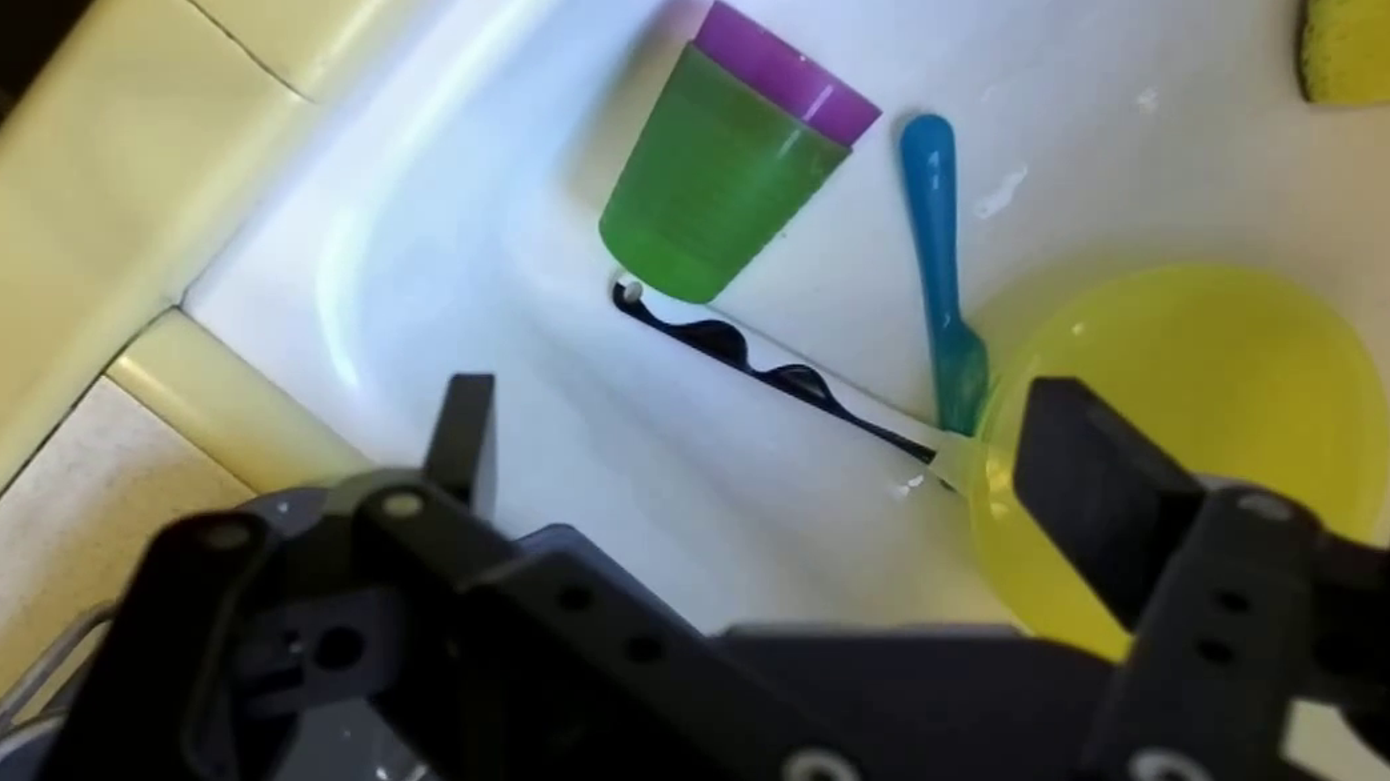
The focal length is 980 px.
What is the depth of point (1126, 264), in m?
0.43
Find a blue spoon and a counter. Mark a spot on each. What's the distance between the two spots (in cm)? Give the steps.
Blue spoon: pixel (936, 241), depth ≈ 42.8 cm
Counter: pixel (43, 212), depth ≈ 24.9 cm
Gap across the image ≈ 29.4 cm
Depth gap = 42.8 - 24.9 = 17.9 cm
Distance = sqrt(gap across the image^2 + depth gap^2) = sqrt(29.4^2 + 17.9^2) = 34.4 cm
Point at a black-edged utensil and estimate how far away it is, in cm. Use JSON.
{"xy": [762, 365], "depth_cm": 44.1}
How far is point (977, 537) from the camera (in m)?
0.45
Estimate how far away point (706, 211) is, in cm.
36.5
